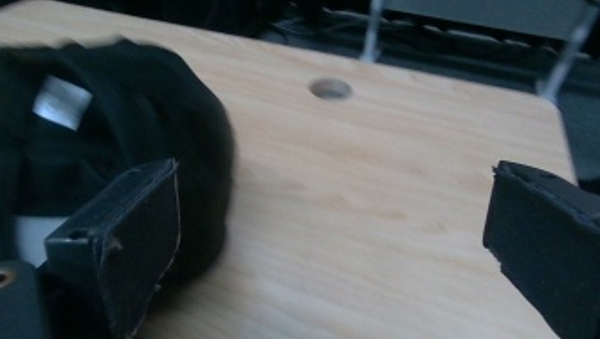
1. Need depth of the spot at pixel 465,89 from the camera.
47 cm
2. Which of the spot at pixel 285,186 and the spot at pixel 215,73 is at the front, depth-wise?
the spot at pixel 285,186
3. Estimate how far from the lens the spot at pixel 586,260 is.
7 cm
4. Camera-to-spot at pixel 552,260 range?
8 cm
